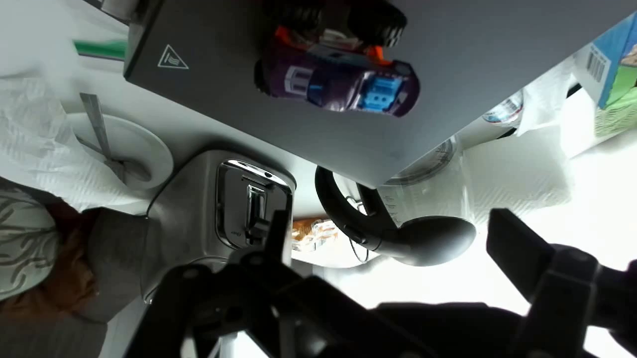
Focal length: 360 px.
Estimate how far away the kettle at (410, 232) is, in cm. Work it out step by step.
True size ≈ 18.7 cm
Edge pixels: (319, 200), (462, 251)
Size in the image = √((462 - 319)² + (251 - 200)²) = 152 px
Distance = focal length × true size / size in the image = 360 × 18.7 / 152 = 44.3 cm
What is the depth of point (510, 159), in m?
0.543
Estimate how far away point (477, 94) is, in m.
0.234
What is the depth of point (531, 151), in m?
0.536
